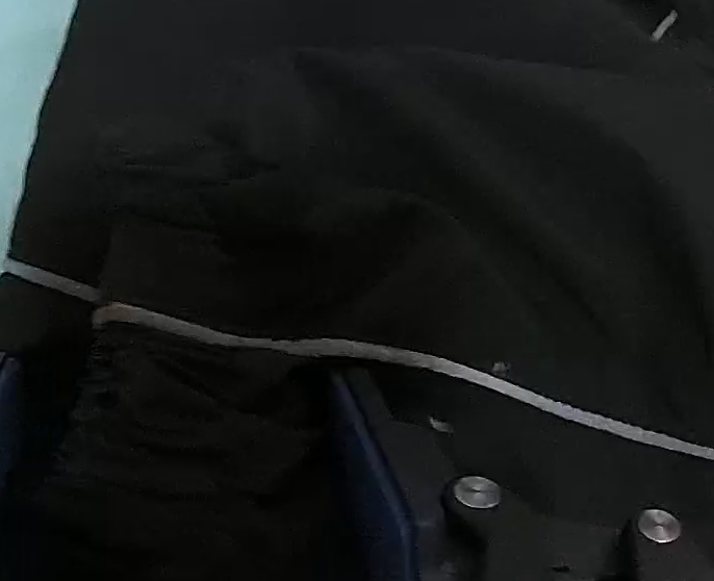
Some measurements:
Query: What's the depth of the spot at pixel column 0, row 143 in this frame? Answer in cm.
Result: 14.4 centimetres.
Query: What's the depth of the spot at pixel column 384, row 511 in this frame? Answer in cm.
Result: 8.7 centimetres.
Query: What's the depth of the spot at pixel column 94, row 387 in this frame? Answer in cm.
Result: 11.0 centimetres.
